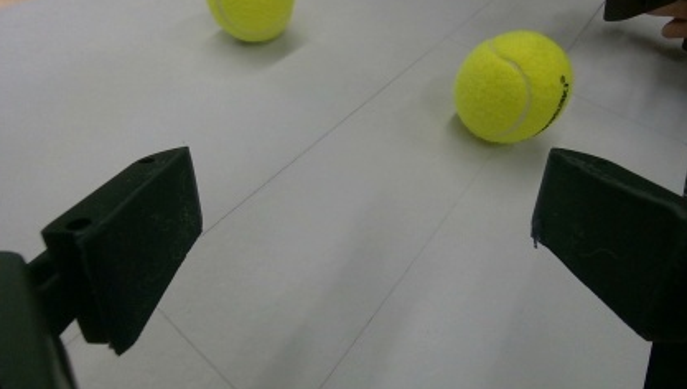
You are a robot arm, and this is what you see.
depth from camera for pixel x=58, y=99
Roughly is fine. 22 cm
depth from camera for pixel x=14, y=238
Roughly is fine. 16 cm
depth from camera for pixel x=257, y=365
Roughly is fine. 14 cm
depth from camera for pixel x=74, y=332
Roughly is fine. 14 cm
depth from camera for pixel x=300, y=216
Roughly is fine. 18 cm
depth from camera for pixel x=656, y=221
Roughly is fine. 6 cm
